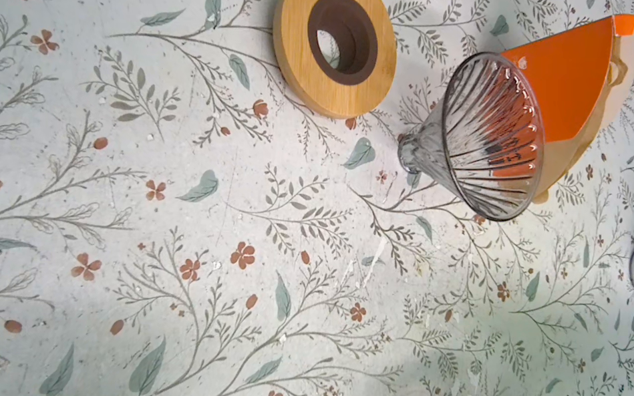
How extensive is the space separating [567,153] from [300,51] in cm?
24.6

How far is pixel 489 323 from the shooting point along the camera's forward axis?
432 millimetres

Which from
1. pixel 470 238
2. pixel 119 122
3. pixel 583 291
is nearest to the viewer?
pixel 119 122

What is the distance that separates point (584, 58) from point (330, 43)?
20.3 cm

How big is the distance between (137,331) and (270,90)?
0.169 metres

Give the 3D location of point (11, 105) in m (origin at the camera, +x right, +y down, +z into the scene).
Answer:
(-0.158, -0.045, 0.229)

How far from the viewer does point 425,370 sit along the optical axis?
38.2cm

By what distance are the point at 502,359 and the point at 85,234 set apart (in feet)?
1.259

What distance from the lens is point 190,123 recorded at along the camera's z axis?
281 mm

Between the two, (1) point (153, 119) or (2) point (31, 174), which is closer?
(2) point (31, 174)

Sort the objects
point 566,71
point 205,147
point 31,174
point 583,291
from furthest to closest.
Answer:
point 583,291
point 566,71
point 205,147
point 31,174

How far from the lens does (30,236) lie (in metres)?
0.231

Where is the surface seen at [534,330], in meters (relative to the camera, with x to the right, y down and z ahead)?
(0.224, 0.128, 0.469)

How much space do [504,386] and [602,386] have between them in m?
0.188

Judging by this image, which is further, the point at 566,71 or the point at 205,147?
the point at 566,71

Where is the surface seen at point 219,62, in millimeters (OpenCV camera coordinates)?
(-64, -83, 294)

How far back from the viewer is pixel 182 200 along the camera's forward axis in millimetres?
275

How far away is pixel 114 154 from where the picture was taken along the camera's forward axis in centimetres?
25.5

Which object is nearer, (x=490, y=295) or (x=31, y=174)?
(x=31, y=174)

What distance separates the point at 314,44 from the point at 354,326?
194 millimetres

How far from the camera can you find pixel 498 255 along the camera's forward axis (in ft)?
1.454

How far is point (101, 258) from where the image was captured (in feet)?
0.816

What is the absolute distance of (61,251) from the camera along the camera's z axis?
0.238 metres
